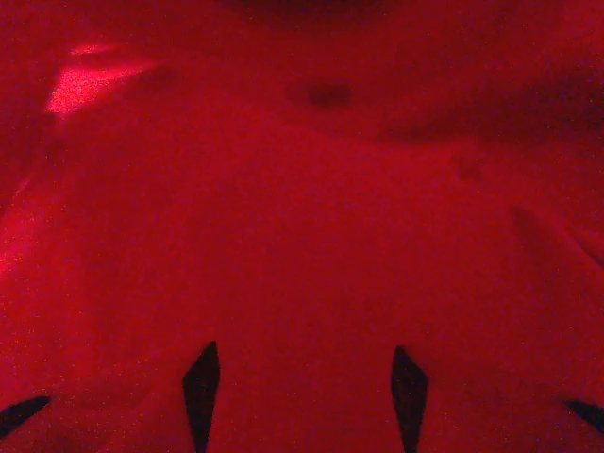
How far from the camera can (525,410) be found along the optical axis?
62mm

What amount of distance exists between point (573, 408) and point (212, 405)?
0.07 meters

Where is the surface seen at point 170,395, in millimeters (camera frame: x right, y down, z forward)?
(-23, 30, 65)

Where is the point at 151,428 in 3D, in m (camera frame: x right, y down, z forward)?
(-0.023, 0.031, 0.057)

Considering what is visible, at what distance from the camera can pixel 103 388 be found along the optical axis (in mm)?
68

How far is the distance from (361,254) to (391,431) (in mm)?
71

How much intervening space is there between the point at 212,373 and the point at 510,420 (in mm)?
63

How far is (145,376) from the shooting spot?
0.236 ft

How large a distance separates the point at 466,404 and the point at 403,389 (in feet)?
0.08

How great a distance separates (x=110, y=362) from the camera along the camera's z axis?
0.13 m

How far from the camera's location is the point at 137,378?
0.07 m

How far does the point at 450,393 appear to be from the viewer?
0.07 m

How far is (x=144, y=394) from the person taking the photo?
68 mm

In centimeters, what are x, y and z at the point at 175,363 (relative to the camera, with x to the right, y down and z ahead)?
(-2.6, 2.9, 7.7)

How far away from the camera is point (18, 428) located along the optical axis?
5.6cm

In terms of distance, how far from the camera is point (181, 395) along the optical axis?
0.227 ft
